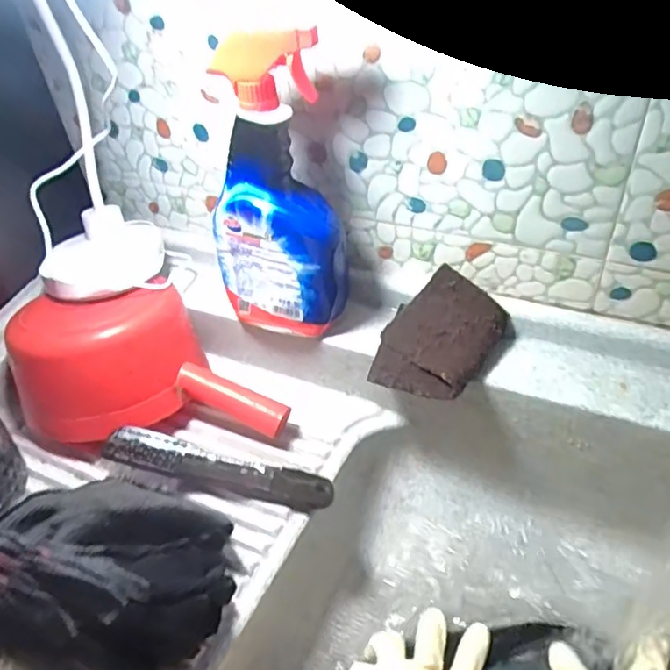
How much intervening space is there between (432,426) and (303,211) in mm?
245

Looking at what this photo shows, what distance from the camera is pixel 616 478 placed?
508mm

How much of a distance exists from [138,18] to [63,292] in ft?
0.861

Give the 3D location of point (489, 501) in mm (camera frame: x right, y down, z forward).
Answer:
(156, 167, 579)

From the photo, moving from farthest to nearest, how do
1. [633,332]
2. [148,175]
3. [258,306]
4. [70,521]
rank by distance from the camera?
[148,175]
[258,306]
[633,332]
[70,521]

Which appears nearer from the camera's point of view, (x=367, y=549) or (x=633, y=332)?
(x=633, y=332)

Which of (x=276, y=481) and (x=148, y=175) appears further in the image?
(x=148, y=175)

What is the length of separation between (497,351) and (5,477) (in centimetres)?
44.6

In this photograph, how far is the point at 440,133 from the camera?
1.550ft

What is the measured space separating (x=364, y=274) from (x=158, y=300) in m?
0.206

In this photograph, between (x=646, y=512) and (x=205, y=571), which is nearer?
(x=205, y=571)

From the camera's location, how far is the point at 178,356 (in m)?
0.563

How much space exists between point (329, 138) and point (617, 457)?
0.376 metres

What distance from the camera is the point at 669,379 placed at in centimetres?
49.2

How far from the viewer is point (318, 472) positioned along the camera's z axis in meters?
0.527

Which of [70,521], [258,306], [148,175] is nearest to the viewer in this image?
[70,521]

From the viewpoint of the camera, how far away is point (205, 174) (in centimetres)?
60.4

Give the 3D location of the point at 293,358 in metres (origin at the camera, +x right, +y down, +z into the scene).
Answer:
(-0.043, 0.024, 0.599)

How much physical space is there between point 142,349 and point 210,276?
0.172 meters

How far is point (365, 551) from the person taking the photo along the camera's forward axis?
568mm

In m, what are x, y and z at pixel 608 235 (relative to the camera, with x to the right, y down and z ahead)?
(0.222, -0.081, 0.467)

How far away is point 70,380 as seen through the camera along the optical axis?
0.506 metres

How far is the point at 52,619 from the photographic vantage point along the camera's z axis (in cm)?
34.6
